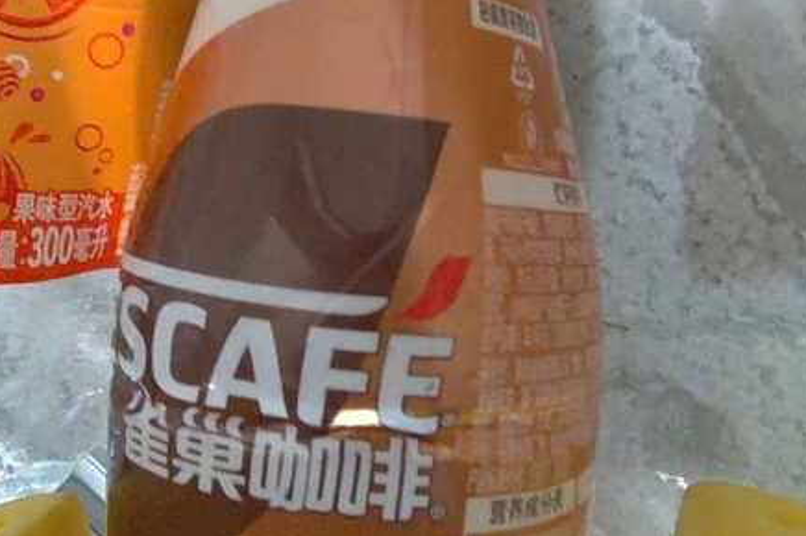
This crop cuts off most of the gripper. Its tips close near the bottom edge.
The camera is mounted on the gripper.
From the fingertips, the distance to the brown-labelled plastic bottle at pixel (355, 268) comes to 4.5 centimetres.
